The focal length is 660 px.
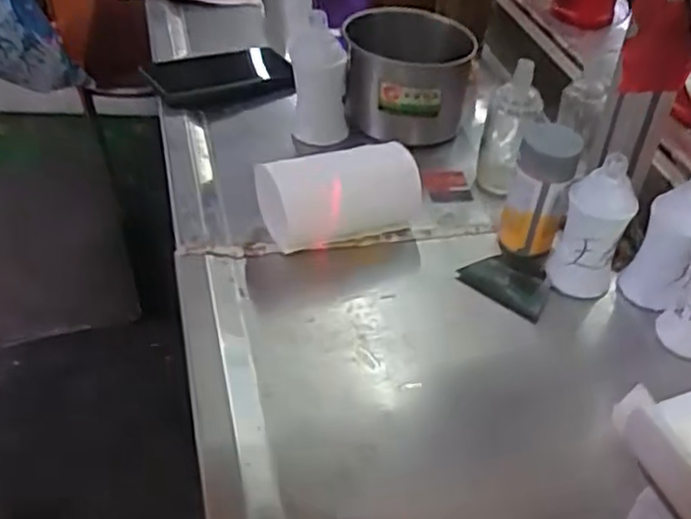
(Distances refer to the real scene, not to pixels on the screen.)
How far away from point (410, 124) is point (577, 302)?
0.891ft

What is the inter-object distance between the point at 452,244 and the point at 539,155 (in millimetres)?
120

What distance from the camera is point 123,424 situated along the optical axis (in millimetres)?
1209

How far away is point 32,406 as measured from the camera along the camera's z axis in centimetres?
123.3

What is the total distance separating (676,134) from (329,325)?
0.48 metres

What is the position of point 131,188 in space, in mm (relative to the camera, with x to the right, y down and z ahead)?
(-497, -148, 1733)

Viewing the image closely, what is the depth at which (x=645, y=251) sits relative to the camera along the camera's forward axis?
553mm

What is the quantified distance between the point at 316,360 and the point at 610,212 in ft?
0.86

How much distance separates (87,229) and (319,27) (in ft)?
4.00

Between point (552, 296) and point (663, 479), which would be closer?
point (663, 479)

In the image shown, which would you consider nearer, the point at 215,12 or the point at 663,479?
the point at 663,479

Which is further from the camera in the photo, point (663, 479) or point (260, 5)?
point (260, 5)

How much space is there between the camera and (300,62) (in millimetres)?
731

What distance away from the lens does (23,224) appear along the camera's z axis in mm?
1775

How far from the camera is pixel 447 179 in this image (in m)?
0.70

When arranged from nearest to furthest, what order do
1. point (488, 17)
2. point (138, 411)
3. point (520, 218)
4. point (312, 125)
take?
point (520, 218) → point (312, 125) → point (488, 17) → point (138, 411)

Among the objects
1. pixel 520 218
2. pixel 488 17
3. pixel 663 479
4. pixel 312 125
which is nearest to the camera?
pixel 663 479

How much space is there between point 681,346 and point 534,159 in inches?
7.84

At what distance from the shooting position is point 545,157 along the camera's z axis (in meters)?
0.55

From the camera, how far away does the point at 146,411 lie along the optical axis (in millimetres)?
1218

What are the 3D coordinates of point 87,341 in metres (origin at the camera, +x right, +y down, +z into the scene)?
(-0.473, 0.166, 1.314)

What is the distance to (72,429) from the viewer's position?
120.8 cm

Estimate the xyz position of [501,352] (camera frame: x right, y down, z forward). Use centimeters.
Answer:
(14.9, 8.9, 60.4)
